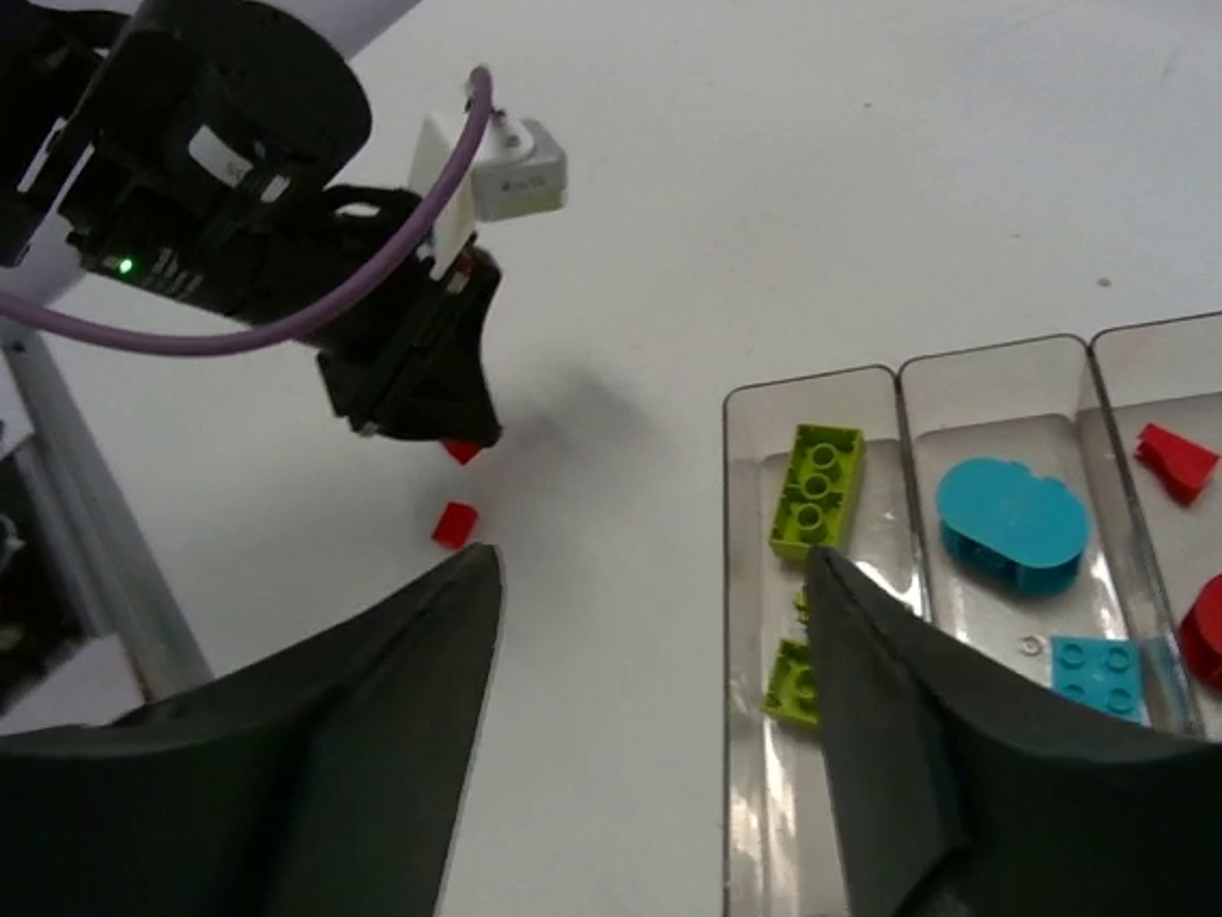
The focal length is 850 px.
<question>If you swept your gaze across the photo from one side edge to the other, which edge, left or right, should you start from to reach the yellow-green plastic lego at (x=820, y=491) as late as possible?</question>
<answer>left</answer>
<question>Does hugging the left side of the frame give more or less clearance from the small red lego at (x=1177, y=459) than hugging the right side?</question>
<answer>more</answer>
<question>From the camera's view, would pushing the yellow-green plastic lego at (x=820, y=491) on its left side make it slide toward the small red lego at (x=1177, y=459)?</question>
<answer>yes</answer>
